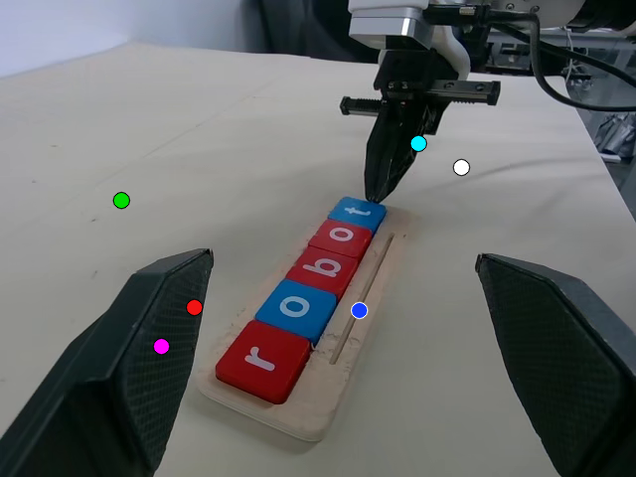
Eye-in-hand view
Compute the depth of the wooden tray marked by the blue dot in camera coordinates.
I'd say 18.3 cm.
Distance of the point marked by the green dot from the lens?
Its depth is about 28.0 cm.
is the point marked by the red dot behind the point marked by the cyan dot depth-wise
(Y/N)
N
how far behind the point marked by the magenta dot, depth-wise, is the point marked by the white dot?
22.4 cm.
